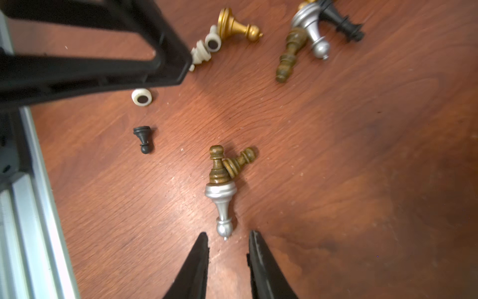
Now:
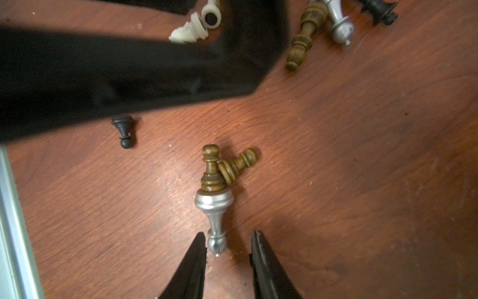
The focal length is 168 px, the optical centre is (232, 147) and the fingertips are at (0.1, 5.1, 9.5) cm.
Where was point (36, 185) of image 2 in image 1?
[69, 189]
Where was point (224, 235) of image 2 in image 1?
[231, 221]
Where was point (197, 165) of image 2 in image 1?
[205, 165]
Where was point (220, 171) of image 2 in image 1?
[225, 166]
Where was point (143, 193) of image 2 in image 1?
[160, 191]
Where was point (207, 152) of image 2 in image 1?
[213, 151]
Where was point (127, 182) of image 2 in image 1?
[146, 182]
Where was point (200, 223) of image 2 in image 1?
[209, 213]
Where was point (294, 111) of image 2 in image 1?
[284, 115]
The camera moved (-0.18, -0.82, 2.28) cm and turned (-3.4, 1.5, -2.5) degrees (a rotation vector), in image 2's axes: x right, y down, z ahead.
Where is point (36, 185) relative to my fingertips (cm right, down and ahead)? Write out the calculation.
In image 1: (69, 189)
Lens distortion: small
Without the rotation = (69, 189) rotated by (3.4, -1.5, 2.5) degrees = (61, 172)
Disparity in x = 61 - 36 = 25 px
Pixels from centre = 61 - 232 = -171 px
Depth = (focal length * move right - pixels from centre * move ahead) / disparity = (168 * (-0.18) - (-171) * 2.28) / 25 = (-30.24 - (-389.88)) / 25 = 359.64 / 25 = 14.4 cm
Right of the camera: about -16.9 cm
Down from the camera: about 3.1 cm
Offset = (right, down, depth) - fingertips = (-16.9, 3.1, 14.4) - (0.1, 5.1, 9.5) = (-17.0, -2.0, 4.9) cm
Would the fingertips close on that exact spot? no
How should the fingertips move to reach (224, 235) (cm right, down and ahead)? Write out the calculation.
In image 1: (231, 221)
Lens distortion: small
Without the rotation = (231, 221) rotated by (3.4, -1.5, 2.5) degrees = (224, 209)
Disparity in y = 209 - 235 = -26 px
Pixels from centre = 209 - 147 = 62 px
Depth = (focal length * move down - pixels from centre * move ahead) / disparity = (168 * (-0.82) - 62 * 2.28) / (-26) = (-137.76 - 141.36) / (-26) = -279.12 / (-26) = 10.7 cm
Right of the camera: about -0.5 cm
Down from the camera: about 5.2 cm
Offset = (right, down, depth) - fingertips = (-0.5, 5.2, 10.7) - (0.1, 5.1, 9.5) = (-0.6, 0.1, 1.2) cm
Would the fingertips close on that exact spot? maybe
